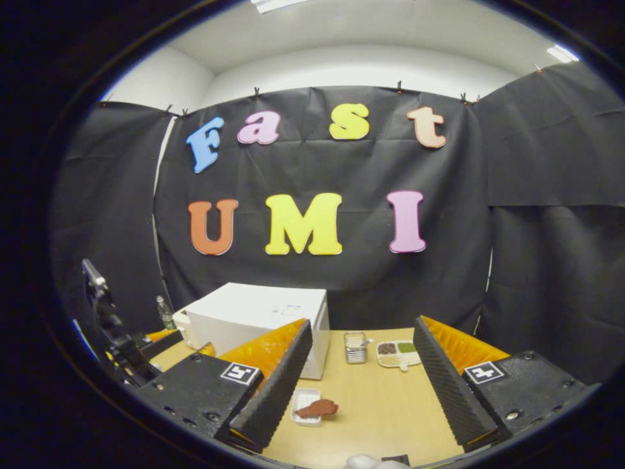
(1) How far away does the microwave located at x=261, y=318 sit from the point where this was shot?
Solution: approximately 52 centimetres
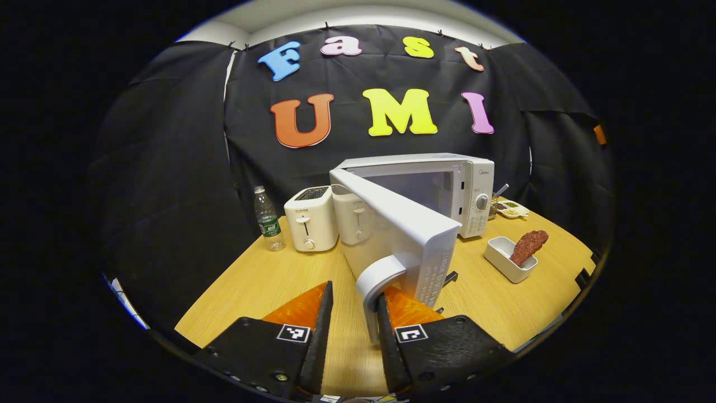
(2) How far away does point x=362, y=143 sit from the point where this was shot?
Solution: approximately 78 centimetres
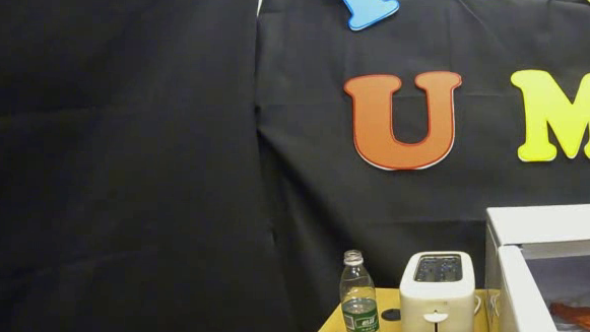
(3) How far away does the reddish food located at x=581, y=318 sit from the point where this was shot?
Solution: approximately 32 centimetres
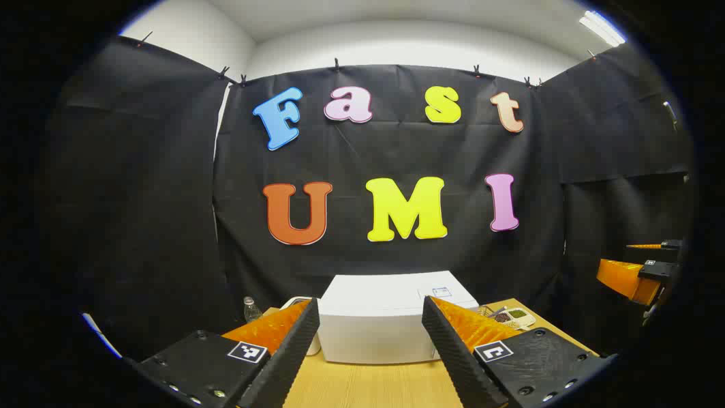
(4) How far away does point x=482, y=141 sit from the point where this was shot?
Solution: approximately 86 centimetres
